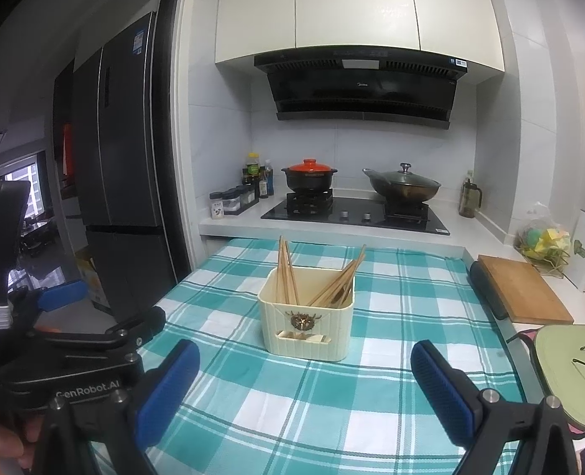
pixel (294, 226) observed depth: 0.94 metres
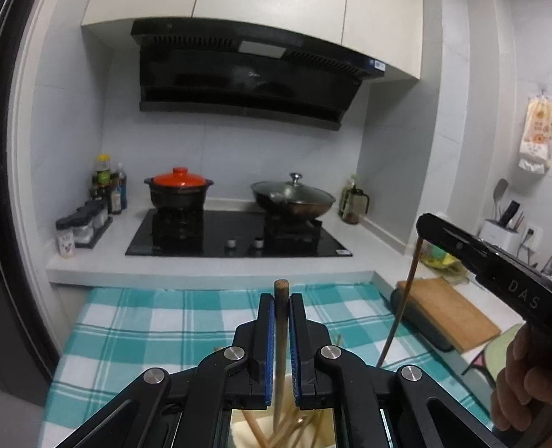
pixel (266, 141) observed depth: 1.14 metres
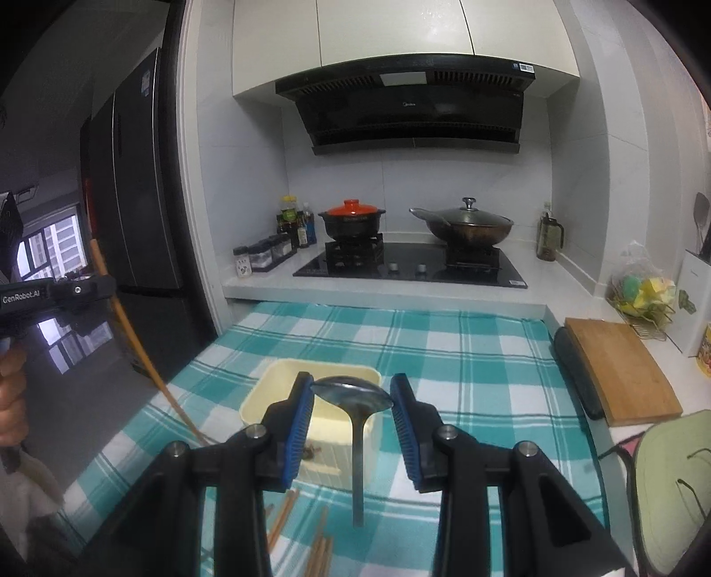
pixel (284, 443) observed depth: 0.07 metres
